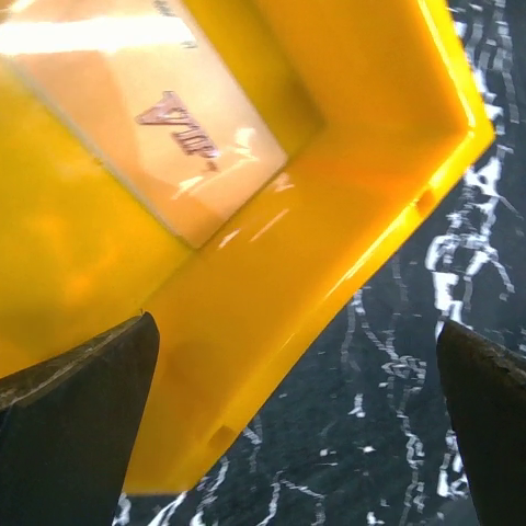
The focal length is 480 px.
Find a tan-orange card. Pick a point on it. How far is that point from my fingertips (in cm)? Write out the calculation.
Where the fingertips would meet: pixel (293, 324), depth ≈ 14.9 cm
Tan-orange card: pixel (116, 59), depth ≈ 15.1 cm
Forward = object depth - fingertip depth = 15.1 - 14.9 = 0.2 cm
Right of the fingertips ≈ -5.7 cm
Down from the fingertips ≈ -8.5 cm
Total distance = √(forward² + right² + down²) = √(0.2² + (-5.7)² + (-8.5)²) = 10.2 cm
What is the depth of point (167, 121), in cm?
16.6
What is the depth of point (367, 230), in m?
0.134
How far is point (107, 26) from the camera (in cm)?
14.7
